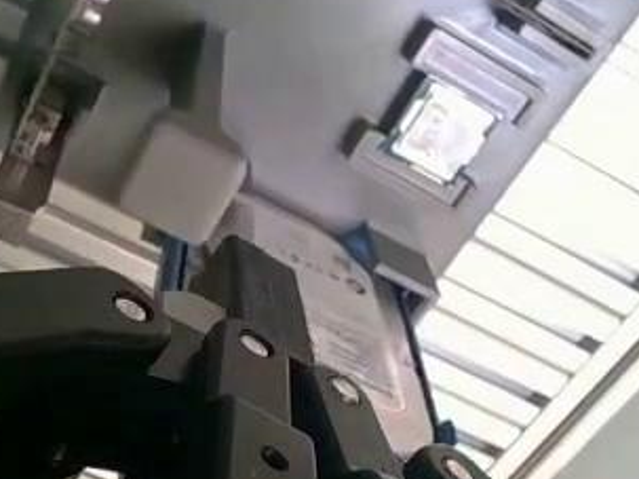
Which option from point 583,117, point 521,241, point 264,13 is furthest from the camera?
point 521,241

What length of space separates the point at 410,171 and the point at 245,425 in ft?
0.920

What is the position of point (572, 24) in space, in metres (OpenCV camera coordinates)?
(0.093, -0.079, 0.330)

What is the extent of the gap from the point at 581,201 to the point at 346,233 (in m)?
0.108

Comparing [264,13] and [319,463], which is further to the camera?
[264,13]

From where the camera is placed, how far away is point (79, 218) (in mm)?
377

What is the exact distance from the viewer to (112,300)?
107mm

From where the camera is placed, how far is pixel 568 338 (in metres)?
0.435

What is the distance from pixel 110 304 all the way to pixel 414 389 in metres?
0.217

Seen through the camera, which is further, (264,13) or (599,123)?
(599,123)

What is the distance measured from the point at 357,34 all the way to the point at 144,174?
0.154 meters

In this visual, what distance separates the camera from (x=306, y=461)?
9.3cm

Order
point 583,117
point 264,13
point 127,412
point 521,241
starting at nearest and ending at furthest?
point 127,412
point 264,13
point 583,117
point 521,241

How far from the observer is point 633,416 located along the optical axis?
1.398 m

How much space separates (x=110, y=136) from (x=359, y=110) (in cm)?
10.6

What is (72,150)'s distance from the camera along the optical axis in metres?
0.358

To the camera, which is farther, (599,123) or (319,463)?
(599,123)

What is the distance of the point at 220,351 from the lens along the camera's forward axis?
110 mm

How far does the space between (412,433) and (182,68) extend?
0.544ft

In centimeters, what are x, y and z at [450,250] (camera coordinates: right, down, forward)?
(5.9, 0.5, 39.5)

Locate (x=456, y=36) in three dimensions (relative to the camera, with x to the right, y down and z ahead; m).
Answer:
(0.053, -0.080, 0.346)

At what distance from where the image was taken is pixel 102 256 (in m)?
0.389

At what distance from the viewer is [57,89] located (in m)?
0.316
